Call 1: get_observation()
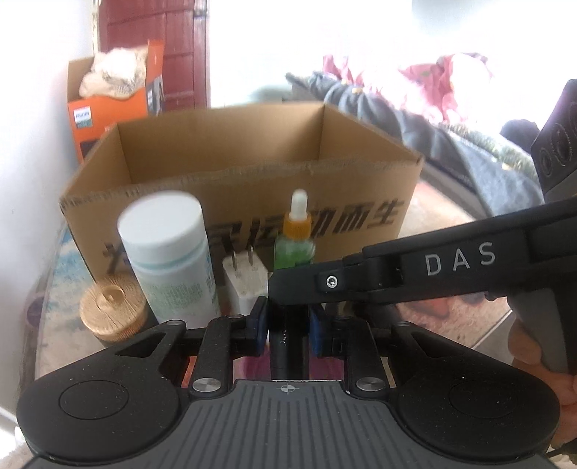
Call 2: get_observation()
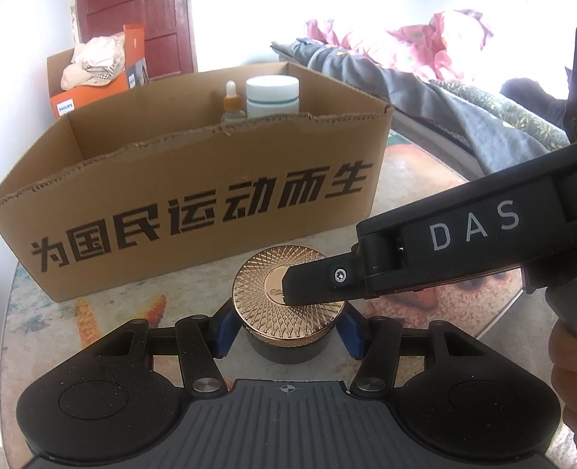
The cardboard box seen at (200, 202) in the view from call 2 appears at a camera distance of 7 inches.
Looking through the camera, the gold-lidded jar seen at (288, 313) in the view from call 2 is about 5 inches away.
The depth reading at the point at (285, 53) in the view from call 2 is 39 inches.
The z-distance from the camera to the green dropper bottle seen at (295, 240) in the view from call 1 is 8 inches.
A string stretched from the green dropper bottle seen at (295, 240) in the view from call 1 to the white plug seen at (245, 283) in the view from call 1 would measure 2 inches.
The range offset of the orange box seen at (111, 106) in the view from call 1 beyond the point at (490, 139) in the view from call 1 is 20 inches.
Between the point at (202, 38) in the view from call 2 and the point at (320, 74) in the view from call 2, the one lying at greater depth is the point at (202, 38) in the view from call 2.
